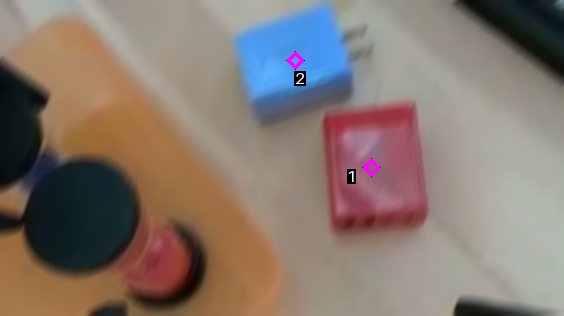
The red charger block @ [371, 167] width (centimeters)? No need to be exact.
About 4 centimetres
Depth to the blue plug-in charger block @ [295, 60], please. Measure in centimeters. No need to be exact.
About 30 centimetres
